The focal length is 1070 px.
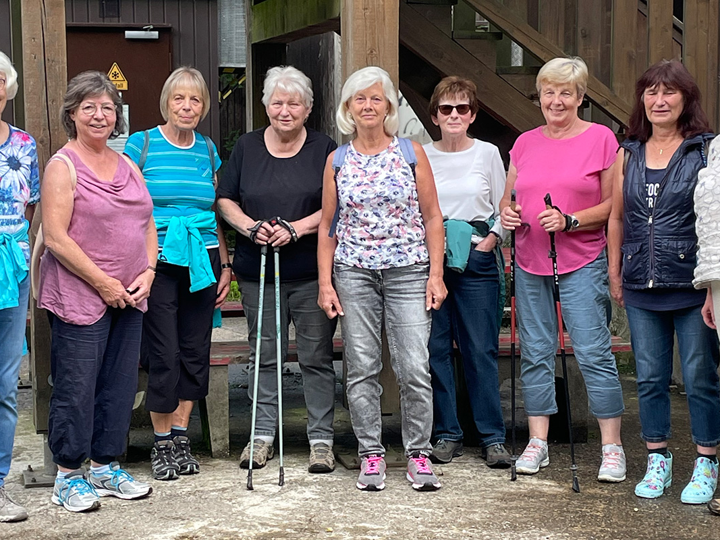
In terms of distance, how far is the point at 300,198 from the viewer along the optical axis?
4603 millimetres

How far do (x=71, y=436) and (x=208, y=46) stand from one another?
676cm

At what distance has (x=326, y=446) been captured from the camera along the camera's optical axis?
4.78 m

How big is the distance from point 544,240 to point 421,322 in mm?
638

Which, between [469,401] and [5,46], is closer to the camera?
[469,401]

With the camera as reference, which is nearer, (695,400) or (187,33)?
(695,400)

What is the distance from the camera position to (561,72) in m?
4.48

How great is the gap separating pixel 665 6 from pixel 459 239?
2047 mm

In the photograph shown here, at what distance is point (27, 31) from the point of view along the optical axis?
4.43m

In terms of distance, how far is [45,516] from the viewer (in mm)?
4096

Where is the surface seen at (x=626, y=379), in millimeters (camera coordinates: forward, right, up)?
(6980, 1732, -713)

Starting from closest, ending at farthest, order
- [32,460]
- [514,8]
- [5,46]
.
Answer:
[32,460] < [514,8] < [5,46]

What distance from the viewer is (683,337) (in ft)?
13.9

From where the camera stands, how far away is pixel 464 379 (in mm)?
5295

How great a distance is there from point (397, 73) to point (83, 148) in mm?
1471

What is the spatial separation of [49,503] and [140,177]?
1.35 meters

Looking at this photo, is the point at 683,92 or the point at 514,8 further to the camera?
the point at 514,8

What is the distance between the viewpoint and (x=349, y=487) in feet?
14.7

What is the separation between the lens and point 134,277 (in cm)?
419

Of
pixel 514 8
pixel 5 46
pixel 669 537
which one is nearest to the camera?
pixel 669 537

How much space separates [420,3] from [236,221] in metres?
2.56

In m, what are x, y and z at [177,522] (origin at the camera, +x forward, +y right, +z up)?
(4.00, -0.68, -0.94)

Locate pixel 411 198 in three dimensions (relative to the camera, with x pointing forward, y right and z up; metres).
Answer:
(4.40, 0.21, 0.30)
